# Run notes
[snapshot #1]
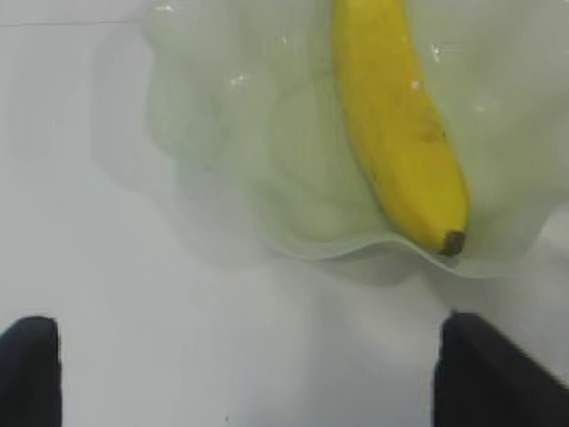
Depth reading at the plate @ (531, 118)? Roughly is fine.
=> 40 centimetres
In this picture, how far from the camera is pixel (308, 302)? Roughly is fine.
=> 36 centimetres
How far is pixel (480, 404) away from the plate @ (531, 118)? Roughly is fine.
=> 32 centimetres
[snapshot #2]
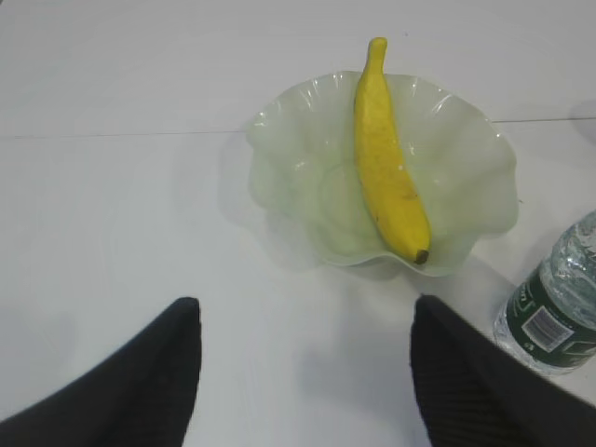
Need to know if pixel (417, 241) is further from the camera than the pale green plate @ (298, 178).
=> nope
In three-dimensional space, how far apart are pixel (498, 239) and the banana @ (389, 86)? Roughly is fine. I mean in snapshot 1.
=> 9 centimetres
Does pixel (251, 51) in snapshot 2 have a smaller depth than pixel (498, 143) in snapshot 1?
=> nope
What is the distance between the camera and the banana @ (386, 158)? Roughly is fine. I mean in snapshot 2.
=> 39 centimetres
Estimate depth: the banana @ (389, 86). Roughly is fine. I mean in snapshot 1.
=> 39 centimetres
